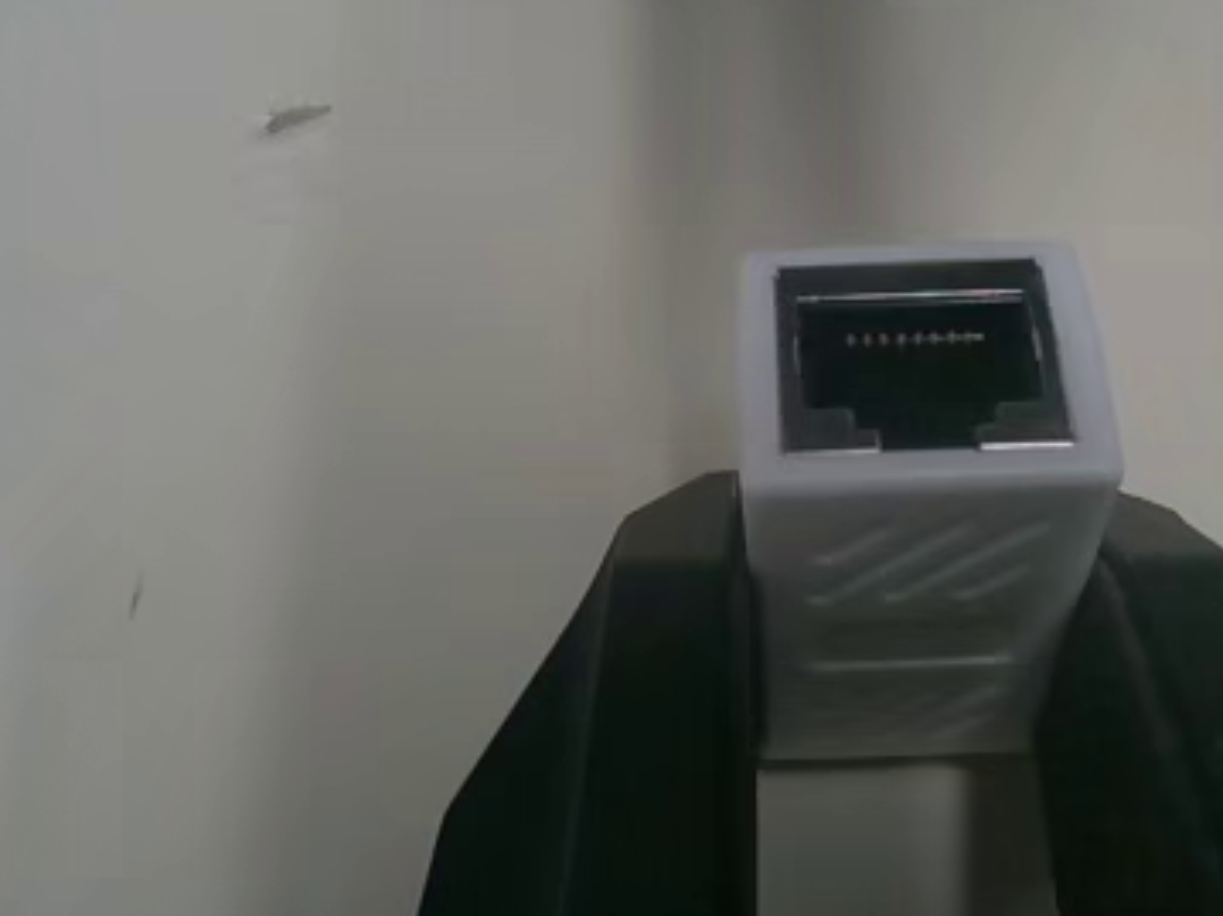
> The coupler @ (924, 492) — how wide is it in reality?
2.0 cm
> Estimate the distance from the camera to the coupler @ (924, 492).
7.3 cm
